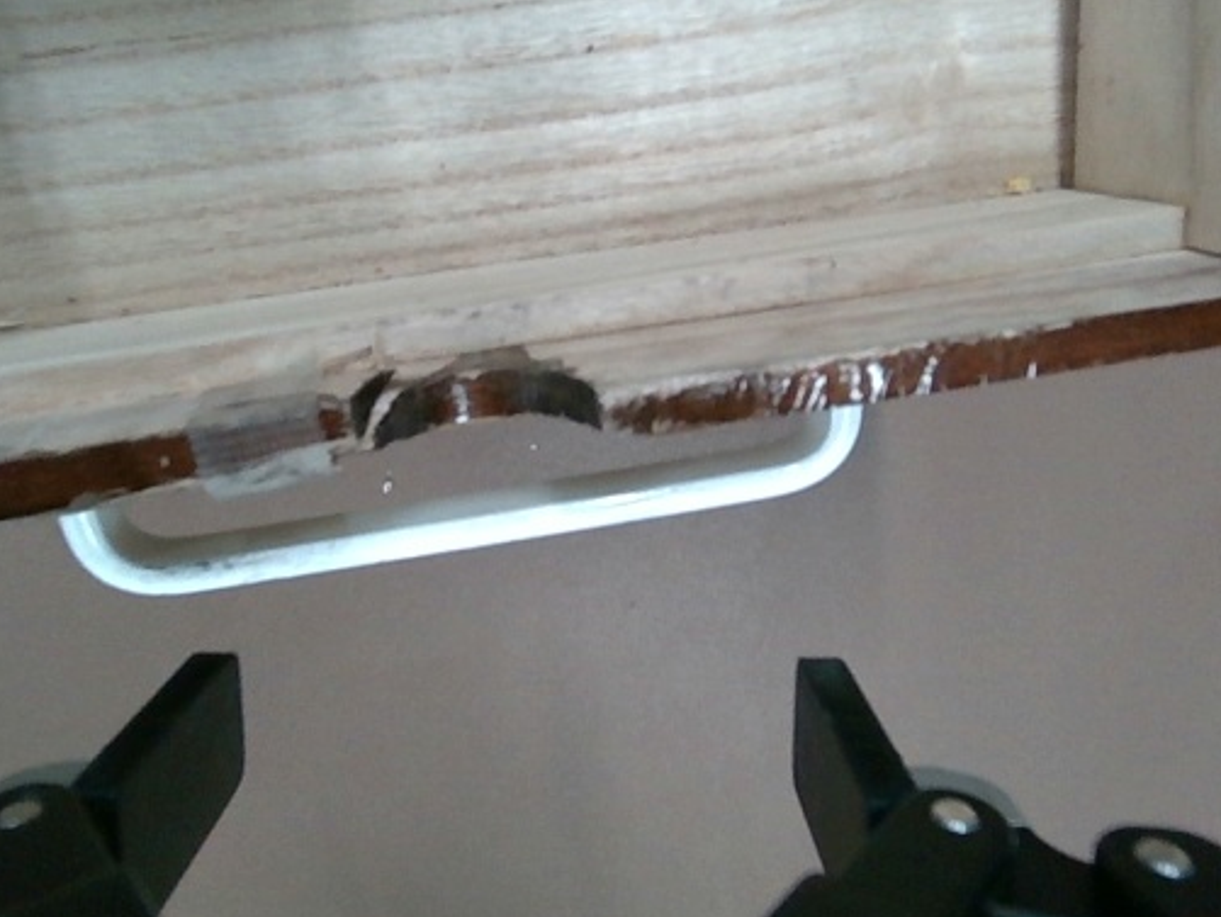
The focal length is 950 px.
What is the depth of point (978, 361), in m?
0.160
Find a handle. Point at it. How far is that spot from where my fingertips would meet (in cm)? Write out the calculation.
Where the fingertips would meet: pixel (517, 712), depth ≈ 16.4 cm
Handle: pixel (127, 558), depth ≈ 18.9 cm
Forward = object depth - fingertip depth = 18.9 - 16.4 = 2.5 cm
Right of the fingertips ≈ -8.0 cm
Down from the fingertips ≈ -2.2 cm
Distance = √(forward² + right² + down²) = √(2.5² + (-8.0)² + (-2.2)²) = 8.7 cm
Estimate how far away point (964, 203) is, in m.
0.221
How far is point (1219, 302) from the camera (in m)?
0.164
